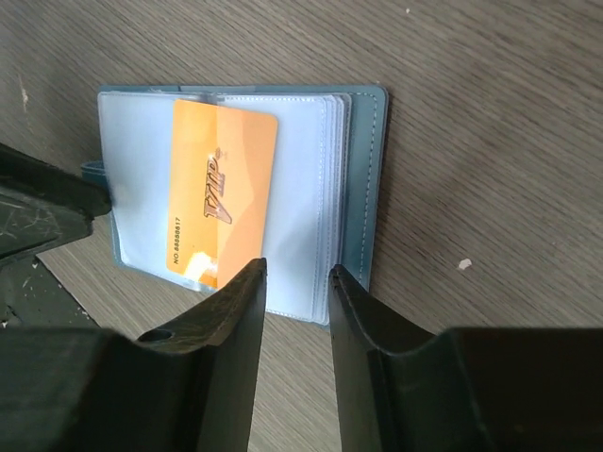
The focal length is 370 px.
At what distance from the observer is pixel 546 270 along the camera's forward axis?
129mm

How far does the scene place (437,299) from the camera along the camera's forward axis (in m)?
0.15

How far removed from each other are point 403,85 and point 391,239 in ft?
0.20

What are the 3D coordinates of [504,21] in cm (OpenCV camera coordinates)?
(6.7, -6.7, 12.0)

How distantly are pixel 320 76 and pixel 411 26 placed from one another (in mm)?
38

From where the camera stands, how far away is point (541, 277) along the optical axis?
13.0 centimetres

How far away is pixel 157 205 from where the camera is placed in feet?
0.61

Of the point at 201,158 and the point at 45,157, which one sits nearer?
the point at 201,158

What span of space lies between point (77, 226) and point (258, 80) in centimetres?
10.5

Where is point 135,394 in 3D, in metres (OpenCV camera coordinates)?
(-0.019, 0.019, 0.041)

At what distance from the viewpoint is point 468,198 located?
5.32 inches

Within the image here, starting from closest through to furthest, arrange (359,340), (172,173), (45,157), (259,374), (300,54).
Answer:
(359,340), (300,54), (172,173), (259,374), (45,157)

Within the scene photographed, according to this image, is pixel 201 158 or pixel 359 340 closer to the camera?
pixel 359 340

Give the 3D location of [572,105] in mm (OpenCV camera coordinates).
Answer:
(86, -39, 116)

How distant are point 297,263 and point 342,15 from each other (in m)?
0.10

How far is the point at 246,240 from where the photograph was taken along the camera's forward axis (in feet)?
0.55

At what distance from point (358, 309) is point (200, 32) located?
5.82 inches

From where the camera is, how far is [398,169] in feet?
0.47

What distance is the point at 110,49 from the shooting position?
0.643ft

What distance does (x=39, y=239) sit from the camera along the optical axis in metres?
0.16

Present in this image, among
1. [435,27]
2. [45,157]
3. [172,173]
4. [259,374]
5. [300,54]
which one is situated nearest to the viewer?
[435,27]

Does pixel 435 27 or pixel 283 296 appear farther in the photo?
pixel 283 296

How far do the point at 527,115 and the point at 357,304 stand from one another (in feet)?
0.29
